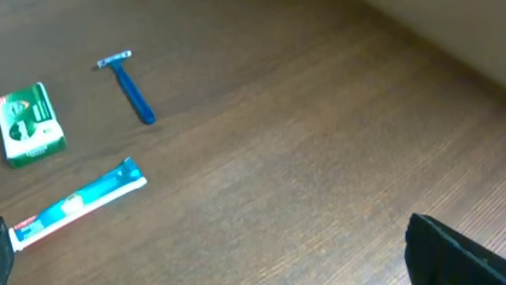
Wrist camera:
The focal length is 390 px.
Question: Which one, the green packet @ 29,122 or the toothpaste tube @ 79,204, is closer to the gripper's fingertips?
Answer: the toothpaste tube

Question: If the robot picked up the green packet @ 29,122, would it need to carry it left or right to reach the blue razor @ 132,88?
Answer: right

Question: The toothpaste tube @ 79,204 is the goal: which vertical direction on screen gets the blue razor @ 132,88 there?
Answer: down

